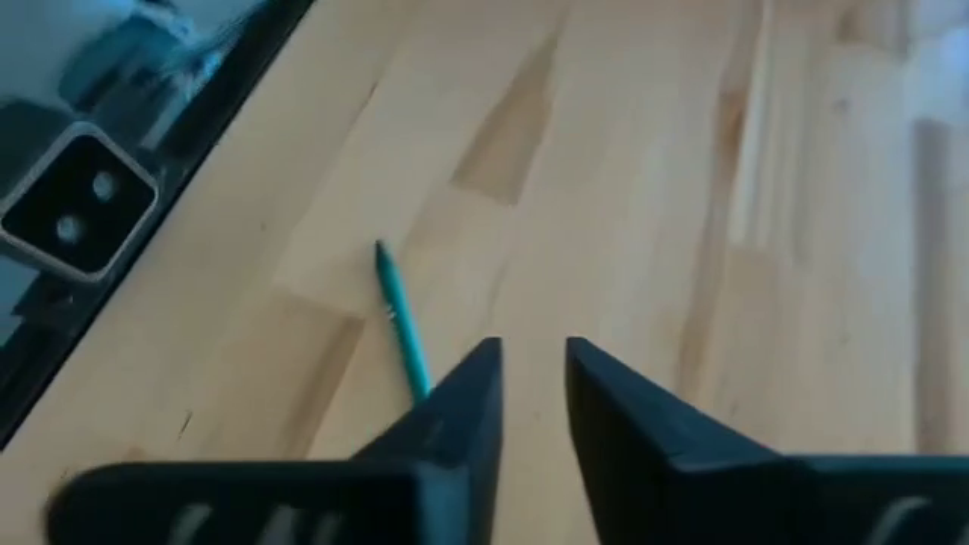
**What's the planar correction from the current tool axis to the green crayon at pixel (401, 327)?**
In the end effector's frame, pointing the fingers straight at the green crayon at pixel (401, 327) calls for a shift of 4.6cm to the left and 2.9cm down.

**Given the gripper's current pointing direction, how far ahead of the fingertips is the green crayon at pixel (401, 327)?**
7.2cm from the fingertips.

